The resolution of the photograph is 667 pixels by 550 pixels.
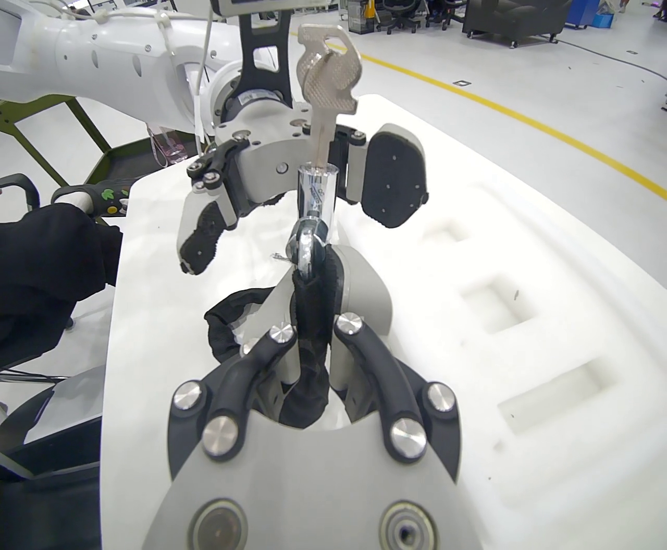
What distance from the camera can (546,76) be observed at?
178.9 centimetres

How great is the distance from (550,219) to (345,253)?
33.2 cm

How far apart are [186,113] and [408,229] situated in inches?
10.63

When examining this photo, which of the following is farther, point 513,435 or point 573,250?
point 573,250

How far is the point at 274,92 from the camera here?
19.0 cm

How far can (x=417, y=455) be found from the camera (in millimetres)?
53

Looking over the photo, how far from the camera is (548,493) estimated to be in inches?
5.51

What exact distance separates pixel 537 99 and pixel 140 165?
2.435m

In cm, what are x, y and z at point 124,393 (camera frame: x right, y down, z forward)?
(-22.0, 14.1, 26.2)

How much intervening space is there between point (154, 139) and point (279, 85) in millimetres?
917

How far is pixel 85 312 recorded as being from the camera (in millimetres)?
1053

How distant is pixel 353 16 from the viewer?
334.1 centimetres

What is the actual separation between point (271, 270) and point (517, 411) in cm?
28.4

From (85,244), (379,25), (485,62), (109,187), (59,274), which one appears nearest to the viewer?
(59,274)

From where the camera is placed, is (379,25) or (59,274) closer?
(59,274)

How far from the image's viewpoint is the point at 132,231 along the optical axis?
0.424 metres

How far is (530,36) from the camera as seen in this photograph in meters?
2.343

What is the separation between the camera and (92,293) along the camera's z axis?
21.82 inches

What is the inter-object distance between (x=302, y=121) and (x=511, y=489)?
0.283 metres

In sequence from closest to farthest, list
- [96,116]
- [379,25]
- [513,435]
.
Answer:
1. [513,435]
2. [96,116]
3. [379,25]

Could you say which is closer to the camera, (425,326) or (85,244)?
(425,326)

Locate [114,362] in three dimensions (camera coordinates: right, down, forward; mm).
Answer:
(-252, 116, 286)

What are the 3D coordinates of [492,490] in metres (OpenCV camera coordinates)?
(0.110, 0.147, 0.147)
